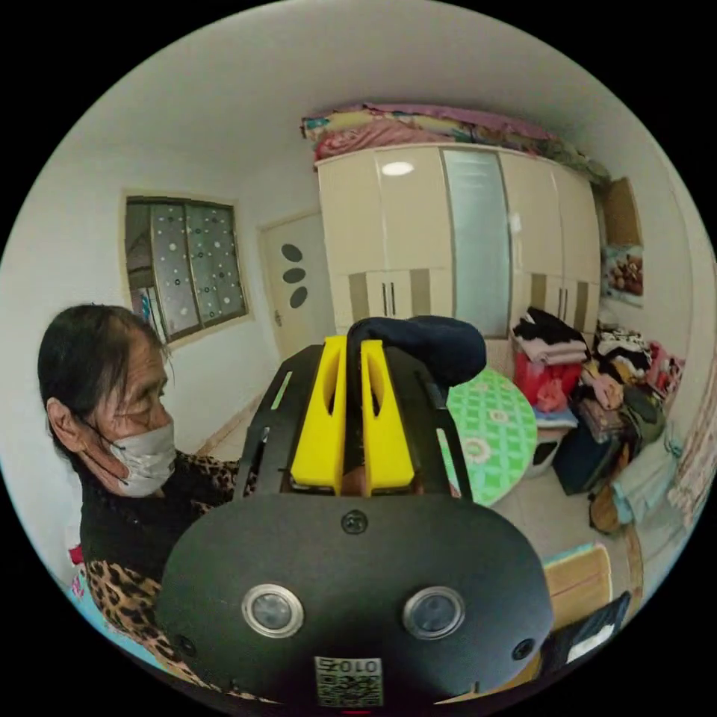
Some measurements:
Depth ordering question: point (470,234) in front of point (202,292) relative to the camera? (yes/no)

Yes.

Say the depth of point (373,298). Round it.

1.5 metres.

What's the range from the camera to point (520,253)? Round it.

1.0 metres.

Checking: how far is point (210,228) from my camera right now? Round it.

1.6 metres.

How far away from the viewer does point (422,238) sit? Round it.

1.2 metres.

How far does point (493,282) lie from the point of view of this shot? Round it.

1.2 metres.

I need the actual distance from point (373,298) to point (493,282), not the on-screen one. Round it.

0.9 metres.

Please determine how far apart point (520,253) and point (202,292) are. Round it.

2.8 metres.

